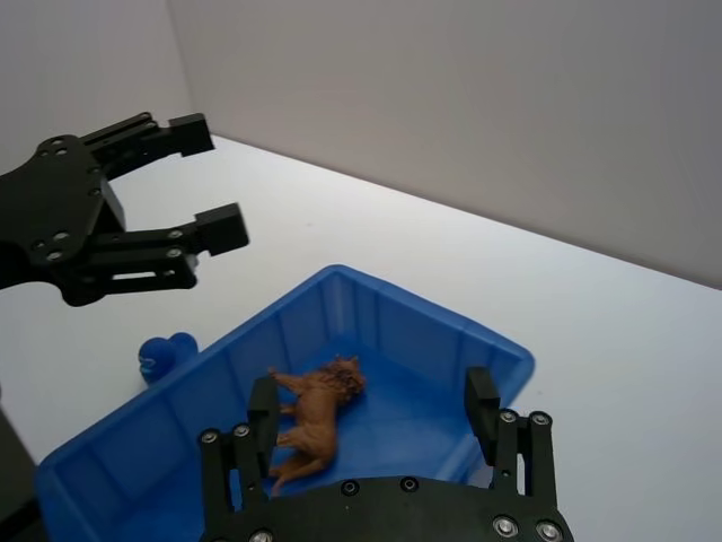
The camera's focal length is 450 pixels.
(1) Depth comparison between the spot at (341, 472) and the spot at (61, 339): which is farther?
Solution: The spot at (61, 339).
(2) Estimate depth: the spot at (287, 89).
Solution: 27.0 in.
(3) Say the depth of the spot at (245, 452).
Solution: 5.6 in.
